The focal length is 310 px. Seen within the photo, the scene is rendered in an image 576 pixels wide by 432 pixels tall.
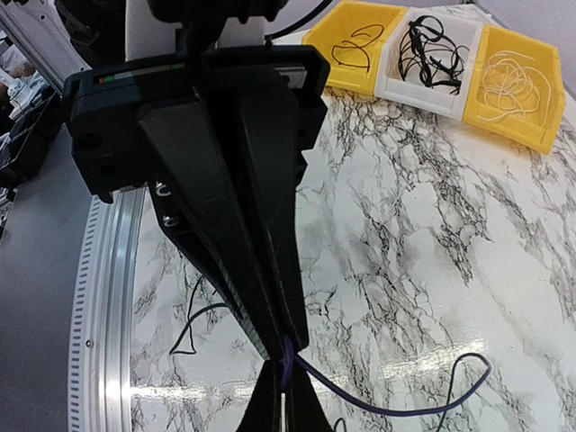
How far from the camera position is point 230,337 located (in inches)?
11.85

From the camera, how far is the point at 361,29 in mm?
456

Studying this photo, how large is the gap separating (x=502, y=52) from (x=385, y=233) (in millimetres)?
339

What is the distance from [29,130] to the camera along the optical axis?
592 millimetres

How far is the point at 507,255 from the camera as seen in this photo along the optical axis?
25.9 centimetres

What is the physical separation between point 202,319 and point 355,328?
162mm

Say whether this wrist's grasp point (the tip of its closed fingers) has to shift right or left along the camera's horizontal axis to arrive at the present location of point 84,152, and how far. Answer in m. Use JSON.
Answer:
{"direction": "left", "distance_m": 0.065}

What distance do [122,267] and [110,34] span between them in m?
0.320

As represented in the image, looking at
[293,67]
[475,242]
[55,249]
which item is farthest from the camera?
[55,249]

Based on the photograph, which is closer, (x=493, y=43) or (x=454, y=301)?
(x=454, y=301)

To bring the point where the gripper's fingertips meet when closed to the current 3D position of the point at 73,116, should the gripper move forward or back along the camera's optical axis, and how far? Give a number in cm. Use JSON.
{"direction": "back", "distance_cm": 1.9}

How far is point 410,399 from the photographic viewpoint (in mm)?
226

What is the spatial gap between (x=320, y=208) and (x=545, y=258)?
0.263 meters

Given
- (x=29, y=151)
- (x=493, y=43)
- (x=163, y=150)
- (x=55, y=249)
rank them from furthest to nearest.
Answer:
(x=29, y=151), (x=55, y=249), (x=493, y=43), (x=163, y=150)

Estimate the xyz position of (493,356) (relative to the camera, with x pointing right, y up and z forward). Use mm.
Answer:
(197, -132, 219)

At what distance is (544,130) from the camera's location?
0.262 metres

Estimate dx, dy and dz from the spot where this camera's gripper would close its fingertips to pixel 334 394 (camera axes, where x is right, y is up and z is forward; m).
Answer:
(0.048, -0.113, 0.155)

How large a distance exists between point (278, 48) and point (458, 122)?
34.1 centimetres

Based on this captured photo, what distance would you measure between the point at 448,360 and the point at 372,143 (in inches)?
10.41

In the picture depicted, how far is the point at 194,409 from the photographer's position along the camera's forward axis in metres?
0.269

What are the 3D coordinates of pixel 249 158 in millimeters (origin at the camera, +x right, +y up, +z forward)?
(-9, 15, 85)

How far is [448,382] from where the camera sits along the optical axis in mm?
223

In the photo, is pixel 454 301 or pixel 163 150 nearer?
pixel 163 150

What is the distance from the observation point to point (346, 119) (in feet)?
1.323

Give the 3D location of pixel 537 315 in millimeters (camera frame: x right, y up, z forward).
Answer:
(252, -100, 220)

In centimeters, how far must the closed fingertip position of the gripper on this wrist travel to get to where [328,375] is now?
19.6
